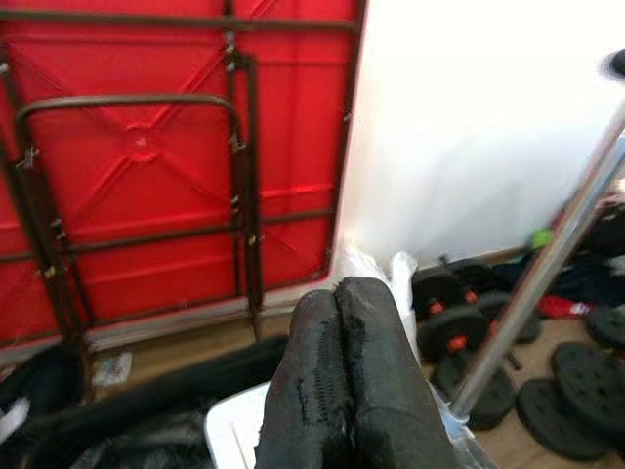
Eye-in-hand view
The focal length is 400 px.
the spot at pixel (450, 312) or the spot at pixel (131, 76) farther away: spot at pixel (450, 312)
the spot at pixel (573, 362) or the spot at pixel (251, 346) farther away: spot at pixel (573, 362)
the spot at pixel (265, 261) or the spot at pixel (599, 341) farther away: spot at pixel (599, 341)
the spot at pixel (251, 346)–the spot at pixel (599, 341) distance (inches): 43.9
